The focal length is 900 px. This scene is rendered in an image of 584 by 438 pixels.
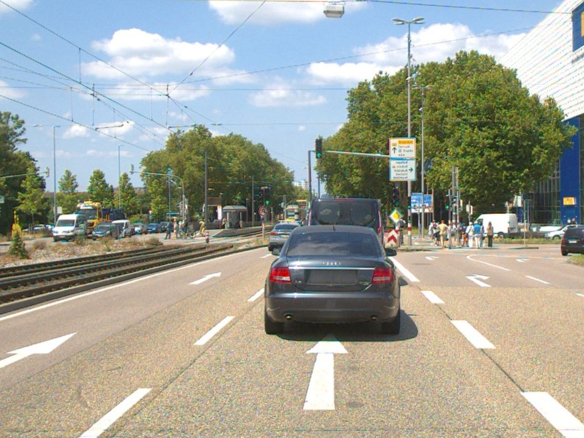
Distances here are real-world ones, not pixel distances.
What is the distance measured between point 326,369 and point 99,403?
257 centimetres

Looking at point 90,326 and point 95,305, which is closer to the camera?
point 90,326

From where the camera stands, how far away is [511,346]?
35.8 feet

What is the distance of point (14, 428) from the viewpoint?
22.6ft

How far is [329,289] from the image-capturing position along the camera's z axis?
37.5 ft

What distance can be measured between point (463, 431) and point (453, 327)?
6.19m

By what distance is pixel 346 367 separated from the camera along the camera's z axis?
31.0ft

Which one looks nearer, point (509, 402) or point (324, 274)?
point (509, 402)

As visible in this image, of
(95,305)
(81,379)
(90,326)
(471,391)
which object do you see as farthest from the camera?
(95,305)

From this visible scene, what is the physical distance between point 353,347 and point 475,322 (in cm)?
334

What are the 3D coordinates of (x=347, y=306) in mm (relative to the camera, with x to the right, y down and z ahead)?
(706, 1045, 11325)

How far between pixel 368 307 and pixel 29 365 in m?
4.10

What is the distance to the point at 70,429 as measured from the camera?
6.75 metres

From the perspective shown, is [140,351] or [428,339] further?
[428,339]

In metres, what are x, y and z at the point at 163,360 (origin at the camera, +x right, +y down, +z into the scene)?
(-1.40, 1.48, 10.05)

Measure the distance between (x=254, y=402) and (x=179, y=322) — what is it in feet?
19.9

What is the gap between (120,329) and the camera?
12966 mm

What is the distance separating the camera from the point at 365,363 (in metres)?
9.89

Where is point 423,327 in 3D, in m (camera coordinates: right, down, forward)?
(1.89, 1.50, 12.93)

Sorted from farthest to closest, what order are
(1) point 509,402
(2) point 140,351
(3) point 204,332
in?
(3) point 204,332, (2) point 140,351, (1) point 509,402

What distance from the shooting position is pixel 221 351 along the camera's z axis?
10694mm

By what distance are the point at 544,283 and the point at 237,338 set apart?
1265 cm

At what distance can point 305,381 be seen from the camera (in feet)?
28.7
